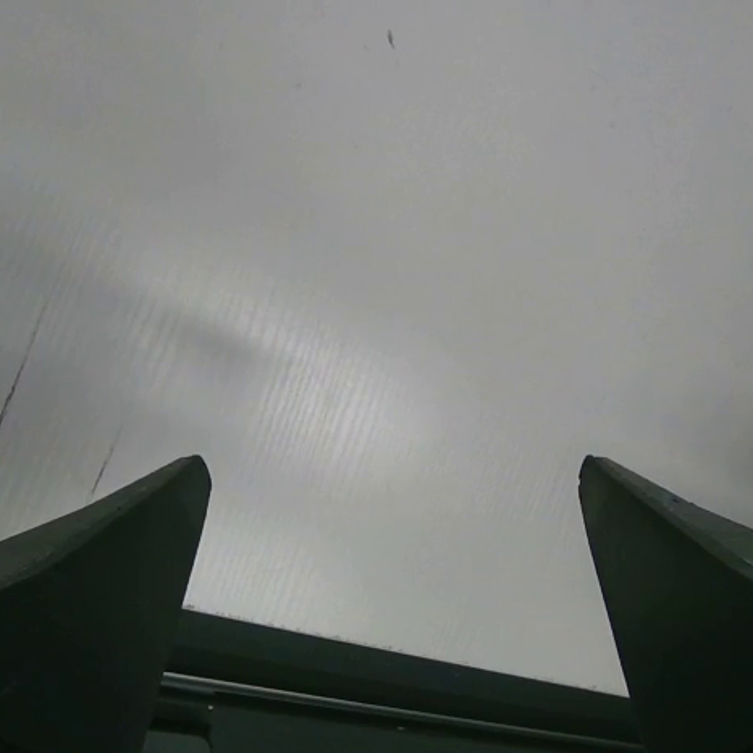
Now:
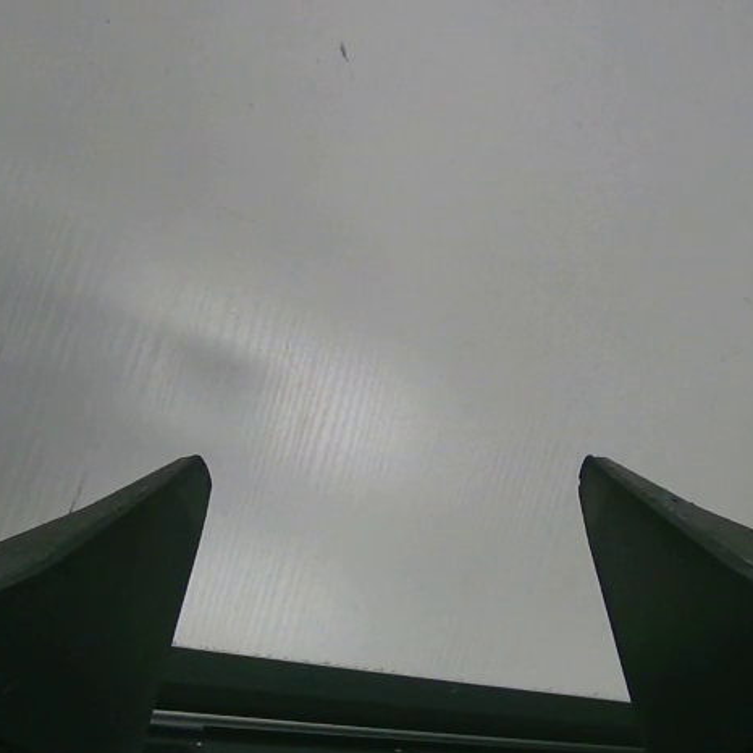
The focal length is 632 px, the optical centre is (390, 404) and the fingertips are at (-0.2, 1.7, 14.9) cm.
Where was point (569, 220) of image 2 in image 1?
[596, 222]
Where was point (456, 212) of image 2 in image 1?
[485, 208]
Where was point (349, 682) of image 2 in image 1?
[356, 659]
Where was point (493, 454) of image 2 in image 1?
[501, 450]
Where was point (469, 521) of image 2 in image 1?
[475, 512]
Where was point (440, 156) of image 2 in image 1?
[475, 151]
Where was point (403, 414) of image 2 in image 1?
[411, 407]
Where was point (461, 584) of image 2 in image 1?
[468, 571]
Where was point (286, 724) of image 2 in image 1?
[295, 696]
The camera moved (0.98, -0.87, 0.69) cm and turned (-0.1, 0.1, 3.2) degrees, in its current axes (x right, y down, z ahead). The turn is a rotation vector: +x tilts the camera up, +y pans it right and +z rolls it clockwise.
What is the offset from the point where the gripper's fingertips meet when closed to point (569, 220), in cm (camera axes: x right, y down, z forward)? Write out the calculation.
In image 1: (596, 222)
Lens distortion: small
With the camera's turn undone = (596, 222) rotated by (0.1, -0.1, -3.2) degrees = (584, 210)
Disparity in x = 584 − 569 = 15 px
Pixels from centre = 584 − 390 = 194 px
Depth = (focal length × move right − pixels from centre × move ahead) ÷ disparity = (632 × 0.98 − 194 × 0.69) ÷ 15 = (619.36 − 133.86) ÷ 15 = 485.5 ÷ 15 = 32.4 cm
Right of the camera ≈ 9.3 cm
Down from the camera ≈ -9.5 cm
From the fingertips = (right, down, depth) − fingertips = (9.3, -9.5, 32.4) − (-0.2, 1.7, 14.9) = (9.5, -11.2, 17.5) cm
If I closed now, would that point be between the fingertips? no
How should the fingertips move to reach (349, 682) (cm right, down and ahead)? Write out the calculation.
In image 1: (356, 659)
Lens distortion: small
With the camera's turn undone = (356, 659) rotated by (0.1, -0.1, -3.2) degrees = (369, 659)
Disparity in y = 659 − 682 = -23 px
Pixels from centre = 659 − 404 = 255 px
Depth = (focal length × move down − pixels from centre × move ahead) ÷ disparity = (632 × (-0.87) − 255 × 0.69) ÷ (-23) = (-549.84 − 175.95) ÷ (-23) = -725.79 ÷ (-23) = 31.6 cm
Right of the camera = (x − centre x) × depth ÷ focal length = (349 − 390) × 31.6 ÷ 632 = -2.1 cm
Down from the camera = (y − centre y) × depth ÷ focal length = (682 − 404) × 31.6 ÷ 632 = 13.9 cm
From the fingertips = (right, down, depth) − fingertips = (-2.1, 13.9, 31.6) − (-0.2, 1.7, 14.9) = (-1.9, 12.2, 16.7) cm
If I closed now, would that point be between the fingertips? no
